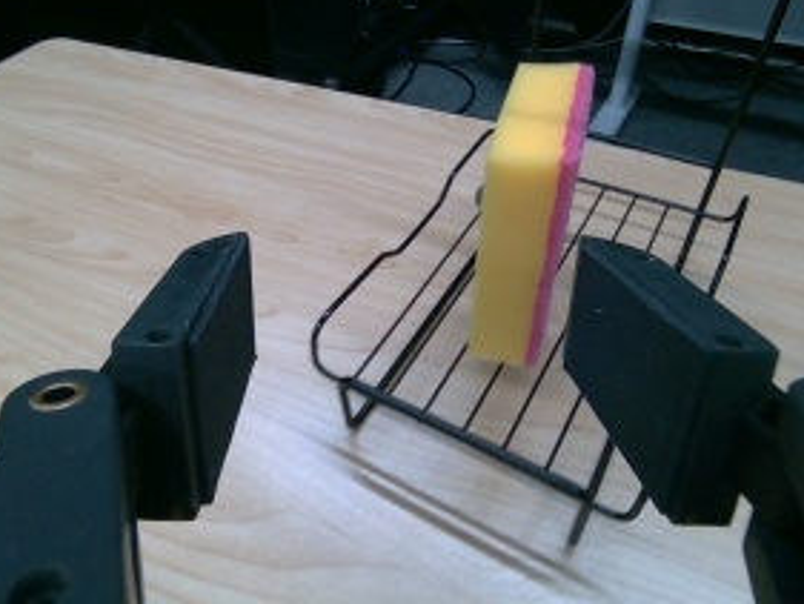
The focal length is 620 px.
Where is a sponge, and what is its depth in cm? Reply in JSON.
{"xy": [536, 156], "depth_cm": 20.4}
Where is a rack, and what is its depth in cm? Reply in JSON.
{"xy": [393, 324], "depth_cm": 34.1}
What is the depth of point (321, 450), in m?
0.290
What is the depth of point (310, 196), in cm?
43.3
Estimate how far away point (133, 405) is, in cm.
7.1
